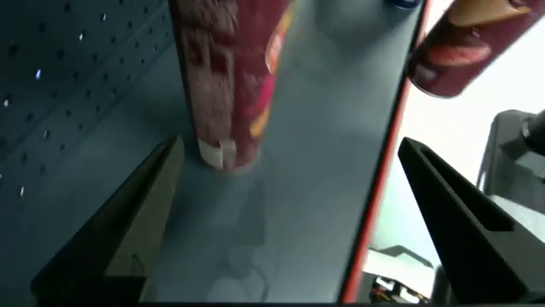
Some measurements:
Input: depth from camera for the spot at pixel (293, 93)
Report lengths in millimetres. Roughly is fine.
Output: 335
Input: I need the actual distance from the spot at pixel (62, 26) to the spot at pixel (115, 60), not the on-screen one. Report lengths in millimetres. Roughly is fine.
Output: 62
Input: farther from camera: the spot at pixel (24, 138) or the spot at pixel (239, 95)?
Output: spot at pixel (24, 138)
Input: Tell me the distance between the camera and the spot at pixel (62, 26). Report lengths in millimetres. Roughly is fine.
Output: 208
Input: Range to the spot at pixel (377, 49), in millimetres? Roughly is fine.
Output: 383
Input: Check: the spot at pixel (120, 107) nearer than 450 millimeters to camera? Answer yes or no.
Output: yes
